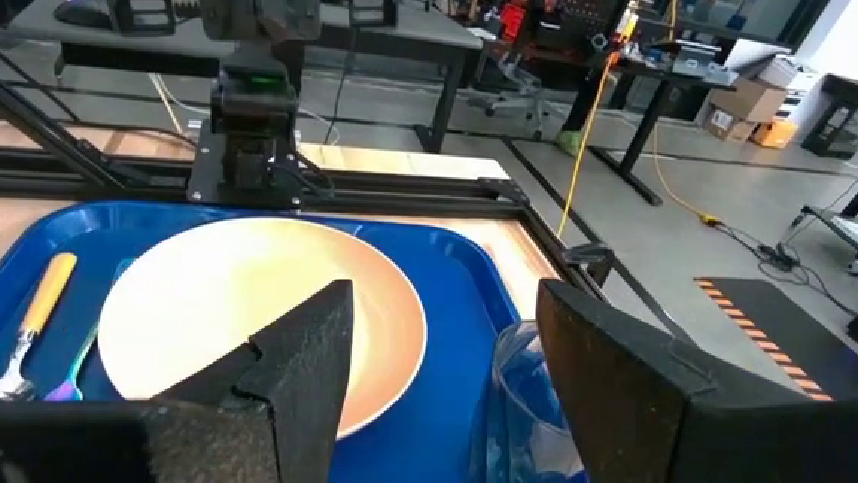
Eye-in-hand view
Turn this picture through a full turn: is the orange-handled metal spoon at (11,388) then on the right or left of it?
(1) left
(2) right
1
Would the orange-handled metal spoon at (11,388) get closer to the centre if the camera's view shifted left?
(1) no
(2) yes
2
